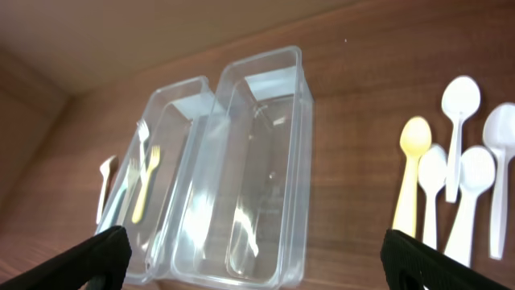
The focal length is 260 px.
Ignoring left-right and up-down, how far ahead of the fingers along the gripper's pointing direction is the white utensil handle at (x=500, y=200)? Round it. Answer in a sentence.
Ignoring sideways offset, the white utensil handle at (x=500, y=200) is ahead of the fingertips along the tool axis by 14 centimetres.
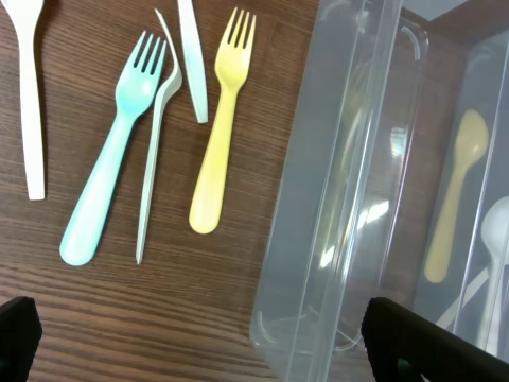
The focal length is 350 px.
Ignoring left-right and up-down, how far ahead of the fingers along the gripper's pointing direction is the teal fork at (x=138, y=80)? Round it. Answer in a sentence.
Ignoring sideways offset, the teal fork at (x=138, y=80) is ahead of the fingertips along the tool axis by 17 centimetres.
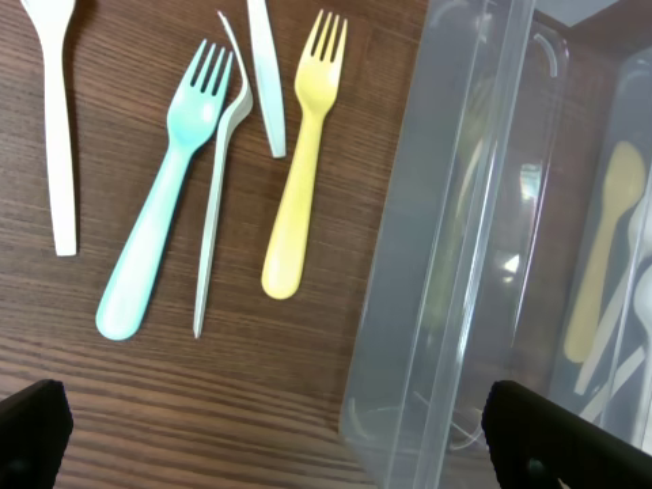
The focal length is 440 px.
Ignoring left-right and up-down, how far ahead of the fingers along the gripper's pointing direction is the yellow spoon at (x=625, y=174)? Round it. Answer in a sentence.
Ignoring sideways offset, the yellow spoon at (x=625, y=174) is ahead of the fingertips along the tool axis by 23 centimetres.
